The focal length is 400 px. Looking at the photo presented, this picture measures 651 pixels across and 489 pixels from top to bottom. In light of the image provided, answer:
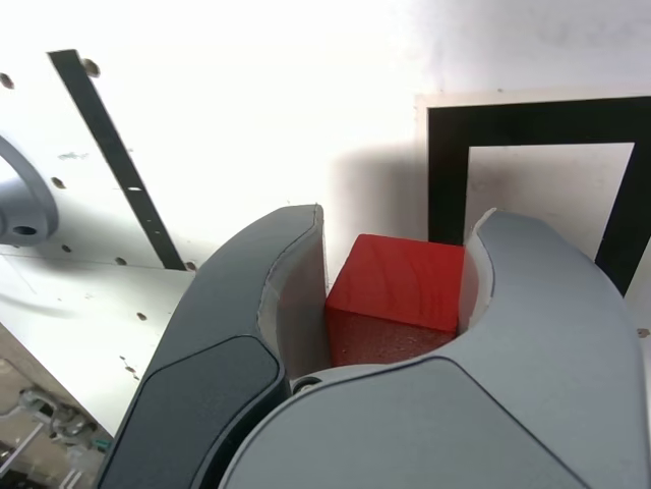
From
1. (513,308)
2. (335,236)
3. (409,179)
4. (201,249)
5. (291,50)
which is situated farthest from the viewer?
(201,249)

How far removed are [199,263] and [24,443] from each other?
4.077 meters

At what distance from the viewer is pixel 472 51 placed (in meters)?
0.151

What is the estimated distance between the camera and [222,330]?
7.7cm

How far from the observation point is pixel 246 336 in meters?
0.075

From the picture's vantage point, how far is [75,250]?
1.025ft

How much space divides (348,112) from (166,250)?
0.558ft

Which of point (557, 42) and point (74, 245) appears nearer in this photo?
point (557, 42)

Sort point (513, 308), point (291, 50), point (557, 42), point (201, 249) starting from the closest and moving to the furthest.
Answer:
point (513, 308)
point (557, 42)
point (291, 50)
point (201, 249)

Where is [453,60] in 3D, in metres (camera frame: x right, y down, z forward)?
(0.051, -0.072, 0.155)

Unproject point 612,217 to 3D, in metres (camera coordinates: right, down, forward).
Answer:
(0.130, -0.012, 0.176)

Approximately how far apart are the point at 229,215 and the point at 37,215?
148 mm

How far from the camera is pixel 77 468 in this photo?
3.216 metres

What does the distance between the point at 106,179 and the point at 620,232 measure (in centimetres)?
28.6

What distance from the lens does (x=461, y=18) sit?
0.476ft

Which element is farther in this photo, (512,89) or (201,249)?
(201,249)

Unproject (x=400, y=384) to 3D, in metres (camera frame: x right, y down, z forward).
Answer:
(0.012, 0.021, 0.059)

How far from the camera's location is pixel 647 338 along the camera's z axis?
0.696ft

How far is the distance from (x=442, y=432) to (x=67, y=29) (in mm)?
237

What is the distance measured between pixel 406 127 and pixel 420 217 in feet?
0.161

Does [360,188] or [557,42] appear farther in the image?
[360,188]

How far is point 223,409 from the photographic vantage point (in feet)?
0.210

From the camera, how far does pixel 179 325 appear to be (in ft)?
0.262
